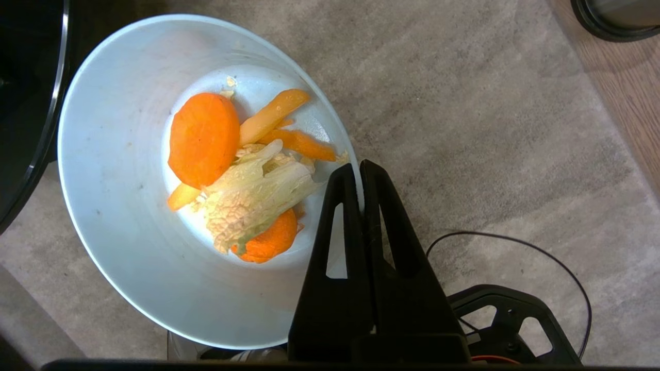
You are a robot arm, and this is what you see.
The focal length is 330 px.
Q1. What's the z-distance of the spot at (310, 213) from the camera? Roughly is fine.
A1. 0.15 m or so.

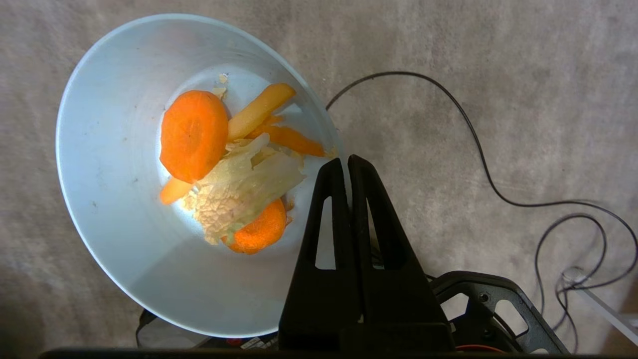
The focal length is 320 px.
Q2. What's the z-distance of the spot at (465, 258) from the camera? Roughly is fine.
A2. 0.87 m or so.

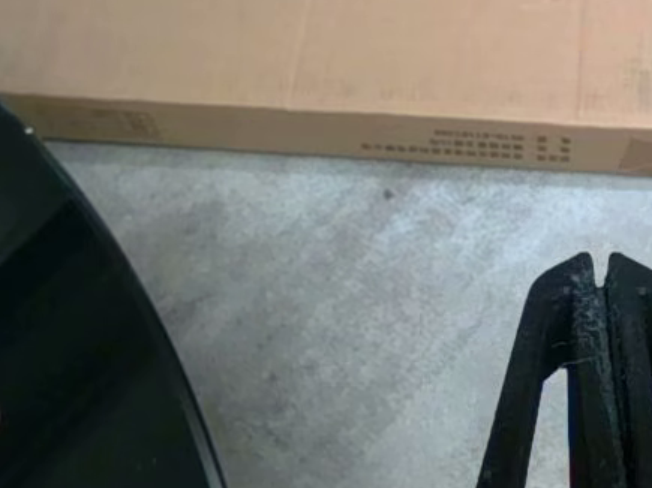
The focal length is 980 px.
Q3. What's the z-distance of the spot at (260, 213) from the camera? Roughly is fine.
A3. 0.92 m or so.

